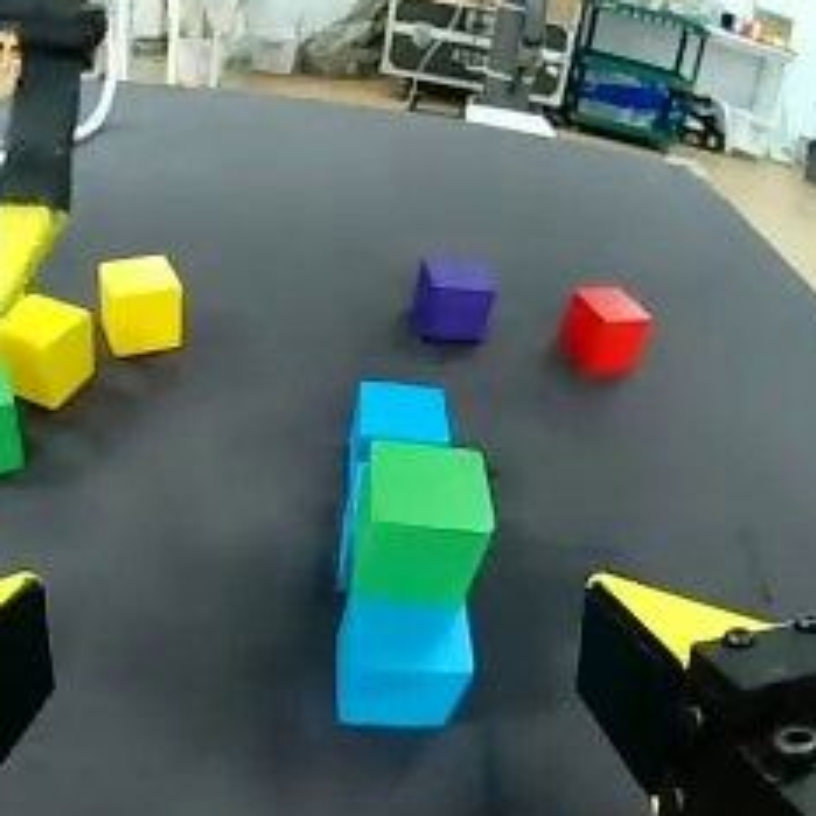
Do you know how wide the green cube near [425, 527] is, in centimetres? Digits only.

3.0

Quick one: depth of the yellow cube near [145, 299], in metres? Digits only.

0.298

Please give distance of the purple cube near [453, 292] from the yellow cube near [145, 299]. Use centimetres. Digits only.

13.8

